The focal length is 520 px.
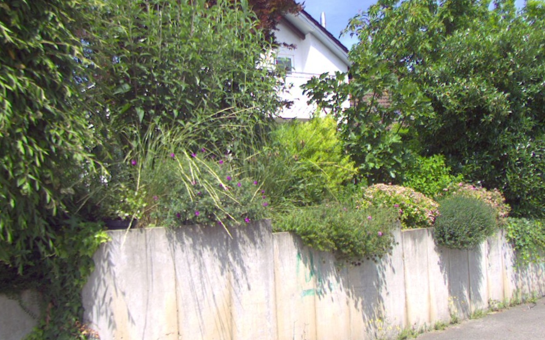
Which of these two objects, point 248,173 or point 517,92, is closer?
point 248,173

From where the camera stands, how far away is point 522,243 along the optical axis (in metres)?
7.64

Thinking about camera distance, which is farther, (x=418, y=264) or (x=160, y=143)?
(x=418, y=264)

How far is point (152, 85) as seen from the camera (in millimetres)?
4207

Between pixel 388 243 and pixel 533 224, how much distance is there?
3946 millimetres

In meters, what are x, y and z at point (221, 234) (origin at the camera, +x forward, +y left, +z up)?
(3.82, 0.38, -0.46)

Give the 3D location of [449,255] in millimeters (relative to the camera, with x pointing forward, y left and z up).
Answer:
(6311, -2019, -962)

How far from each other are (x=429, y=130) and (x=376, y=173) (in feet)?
4.23

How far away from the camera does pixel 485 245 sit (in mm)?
6986

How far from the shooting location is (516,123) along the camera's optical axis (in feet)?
27.1

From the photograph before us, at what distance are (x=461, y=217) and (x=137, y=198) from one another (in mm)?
3955

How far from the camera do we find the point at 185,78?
442 centimetres

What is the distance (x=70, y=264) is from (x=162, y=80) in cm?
162

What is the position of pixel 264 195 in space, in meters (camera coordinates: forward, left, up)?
(4.81, 0.09, -0.23)

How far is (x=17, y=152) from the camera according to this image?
270cm

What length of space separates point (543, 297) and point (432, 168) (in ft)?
7.88

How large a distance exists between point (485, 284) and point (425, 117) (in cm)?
278

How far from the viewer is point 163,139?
411 centimetres

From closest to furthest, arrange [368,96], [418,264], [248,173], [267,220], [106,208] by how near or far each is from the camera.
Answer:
[106,208]
[267,220]
[248,173]
[418,264]
[368,96]

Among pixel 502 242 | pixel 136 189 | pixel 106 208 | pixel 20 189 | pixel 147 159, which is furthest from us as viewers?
pixel 502 242

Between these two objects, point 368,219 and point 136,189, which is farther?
point 368,219

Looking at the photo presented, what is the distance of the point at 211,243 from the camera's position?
3.69 meters

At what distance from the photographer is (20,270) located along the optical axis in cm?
349
